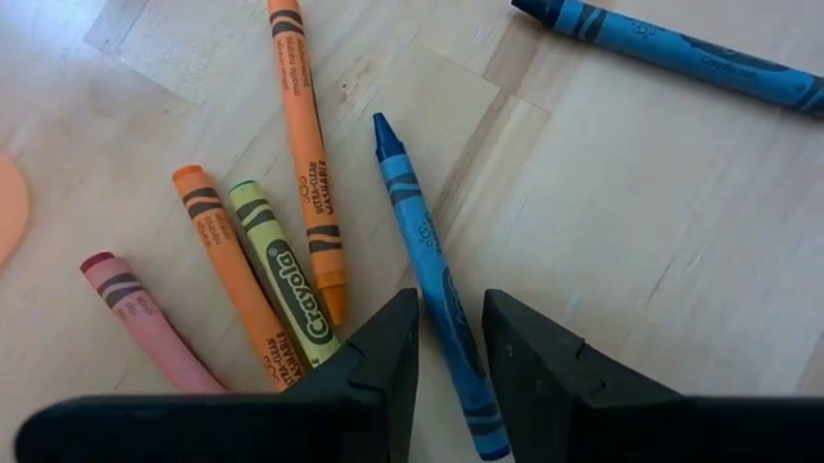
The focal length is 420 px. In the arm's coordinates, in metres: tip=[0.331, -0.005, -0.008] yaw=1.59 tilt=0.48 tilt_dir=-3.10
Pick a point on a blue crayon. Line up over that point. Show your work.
Blue crayon: at (788, 88)
Spot straight below the gripper: (454, 307)
Error right in the picture ≈ 0.086 m
Error up in the picture ≈ 0.055 m
Picture right, in the arm's axes = (cos(yaw), sin(yaw)) = (cos(1.59), sin(1.59)) = (-0.019, 1.000)
Picture up, in the arm's axes = (-sin(yaw), cos(yaw)) = (-1.000, -0.019)
Move = error right * picture right + error up * picture up = 0.086 * (-0.019, 1.000) + 0.055 * (-1.000, -0.019) = (-0.057, 0.085) m
Target = tip + move = (0.331, -0.005) + (-0.057, 0.085) = (0.274, 0.080) m
Distance to move = sqrt((-0.057)^2 + 0.085^2) = 0.102 m
Lined up to begin with (within 0.02 m)? 0.102 >= 0.02, so no
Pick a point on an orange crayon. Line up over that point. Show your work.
Orange crayon: at (313, 143)
Spot straight below the gripper: (454, 307)
Error right in the picture ≈ -0.036 m
Error up in the picture ≈ 0.043 m
Picture right, in the arm's axes = (cos(yaw), sin(yaw)) = (cos(1.59), sin(1.59)) = (-0.019, 1.000)
Picture up, in the arm's axes = (-sin(yaw), cos(yaw)) = (-1.000, -0.019)
Move = error right * picture right + error up * picture up = -0.036 * (-0.019, 1.000) + 0.043 * (-1.000, -0.019) = (-0.042, -0.037) m
Target = tip + move = (0.331, -0.005) + (-0.042, -0.037) = (0.289, -0.042) m
Distance to move = sqrt((-0.042)^2 + (-0.037)^2) = 0.056 m
Lined up to begin with (within 0.02 m)? 0.056 >= 0.02, so no
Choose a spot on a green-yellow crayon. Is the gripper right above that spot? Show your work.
Green-yellow crayon: at (278, 270)
Spot straight below the gripper: (454, 307)
Error right in the picture ≈ -0.045 m
Error up in the picture ≈ 0.010 m
Picture right, in the arm's axes = (cos(yaw), sin(yaw)) = (cos(1.59), sin(1.59)) = (-0.019, 1.000)
Picture up, in the arm's axes = (-sin(yaw), cos(yaw)) = (-1.000, -0.019)
Move = error right * picture right + error up * picture up = -0.045 * (-0.019, 1.000) + 0.010 * (-1.000, -0.019) = (-0.009, -0.045) m
Target = tip + move = (0.331, -0.005) + (-0.009, -0.045) = (0.322, -0.050) m
Distance to move = sqrt((-0.009)^2 + (-0.045)^2) = 0.046 m
Lined up (within 0.02 m)? 0.046 >= 0.02, so no
